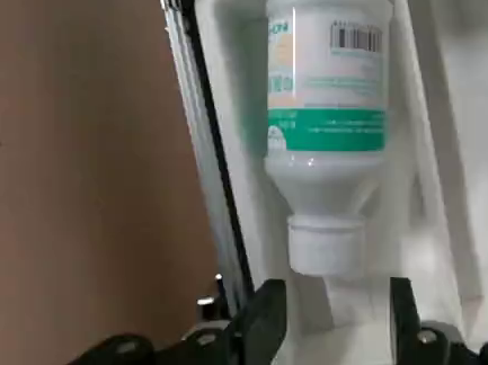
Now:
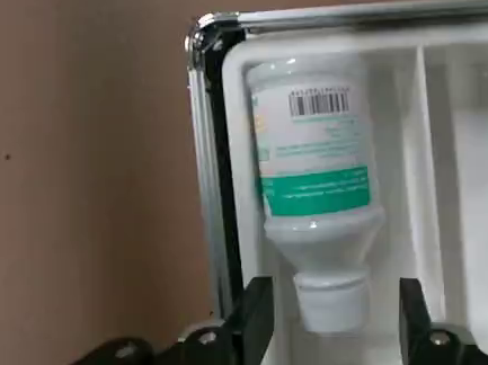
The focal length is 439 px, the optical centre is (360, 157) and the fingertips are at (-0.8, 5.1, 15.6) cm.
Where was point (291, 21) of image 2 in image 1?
out of view
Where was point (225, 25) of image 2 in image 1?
out of view
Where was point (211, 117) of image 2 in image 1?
[194, 61]
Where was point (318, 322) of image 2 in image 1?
[319, 264]
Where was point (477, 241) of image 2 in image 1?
[478, 173]
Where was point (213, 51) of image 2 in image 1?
out of view
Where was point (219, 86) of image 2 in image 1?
[196, 27]
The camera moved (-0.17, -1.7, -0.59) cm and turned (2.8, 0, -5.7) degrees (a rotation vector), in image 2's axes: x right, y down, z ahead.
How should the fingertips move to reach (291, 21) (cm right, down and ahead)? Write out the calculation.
In image 1: out of view, so can't triangulate
Depth ≈ 15.1 cm
Right of the camera = (x - centre x) * depth / focal length = (291 - 360) * 15.1 / 439 = -2.4 cm
Down from the camera = (y - centre y) * depth / focal length = (21 - 157) * 15.1 / 439 = -4.7 cm
From the fingertips = (right, down, depth) - fingertips = (-2.4, -4.7, 15.1) - (-0.8, 5.1, 15.6) = (-1.6, -9.8, -0.5) cm
If I closed now, would that point be between the fingertips? no
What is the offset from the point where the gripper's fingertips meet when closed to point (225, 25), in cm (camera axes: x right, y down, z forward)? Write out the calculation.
In image 1: out of view, so can't triangulate
Depth ≈ 14.9 cm
Right of the camera = (x - centre x) * depth / focal length = (225 - 360) * 14.9 / 439 = -4.6 cm
Down from the camera = (y - centre y) * depth / focal length = (25 - 157) * 14.9 / 439 = -4.5 cm
From the fingertips = (right, down, depth) - fingertips = (-4.6, -4.5, 14.9) - (-0.8, 5.1, 15.6) = (-3.8, -9.6, -0.7) cm
If I closed now, would that point be between the fingertips? no
